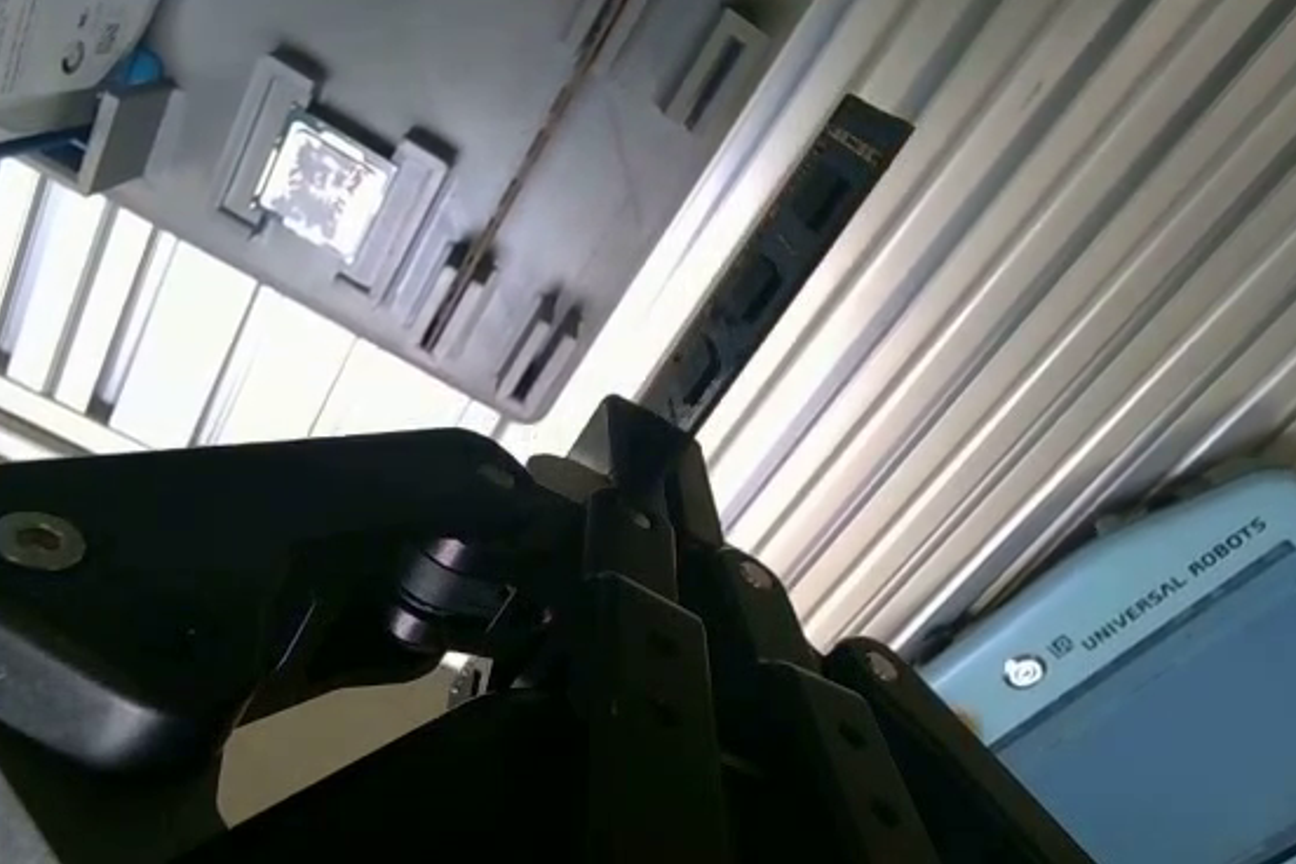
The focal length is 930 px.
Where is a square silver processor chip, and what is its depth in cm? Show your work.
Location: (322, 186)
Edge pixels: (270, 158), (373, 214)
Apparent size = √((373 - 270)² + (214 - 158)²) = 117 px
Real size ≈ 3.7 cm
Depth = focal length · real size / apparent size = 930 · 3.7 / 117 = 29.4 cm
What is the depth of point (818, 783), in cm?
8.0
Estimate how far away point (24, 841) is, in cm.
6.3
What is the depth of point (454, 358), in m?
0.34
